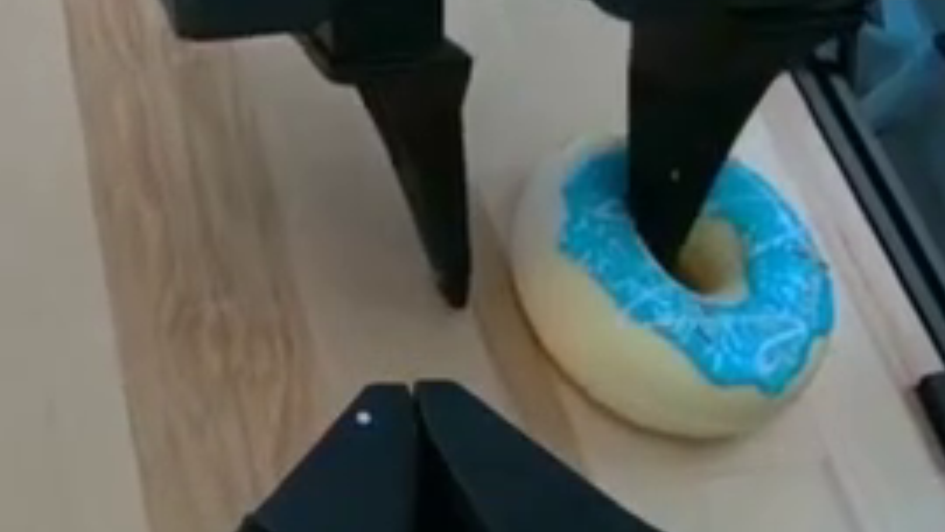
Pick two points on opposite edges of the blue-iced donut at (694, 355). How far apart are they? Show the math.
Real span ≈ 8.3 cm
Edge pixels: (511, 265), (836, 321)
Span in the image = sqrt((836 - 511)^2 + (321 - 265)^2) = 330 px
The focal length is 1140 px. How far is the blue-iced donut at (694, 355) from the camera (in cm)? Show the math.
Distance from the camera = focal length * real span / span in the image = 1140 * 8.3 / 330 = 28.7 cm
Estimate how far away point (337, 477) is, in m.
0.08
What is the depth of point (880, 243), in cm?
34.0
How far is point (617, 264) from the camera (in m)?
0.27
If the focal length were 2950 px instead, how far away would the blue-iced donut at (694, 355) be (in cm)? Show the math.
Distance from the camera = focal length * real span / span in the image = 2950 * 8.3 / 330 = 74.2 cm
